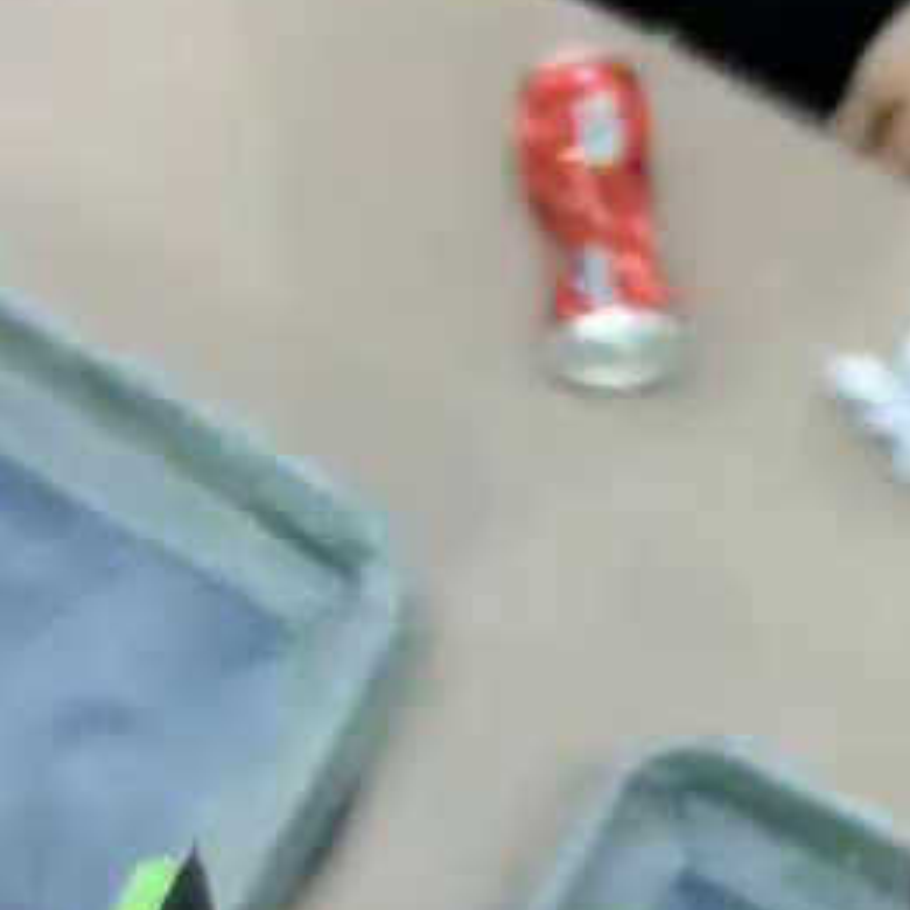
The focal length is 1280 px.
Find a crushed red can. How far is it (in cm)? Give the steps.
Location: (582, 117)
Edge pixels: (543, 228), (651, 213)
Apparent size = sqrt((651 - 543)^2 + (228 - 213)^2) = 109 px
Actual size: about 4.1 cm
Distance from the camera = focal length * actual size / apparent size = 1280 * 4.1 / 109 = 48.1 cm
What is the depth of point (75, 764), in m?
0.43
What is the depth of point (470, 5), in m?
0.55
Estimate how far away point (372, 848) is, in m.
0.43
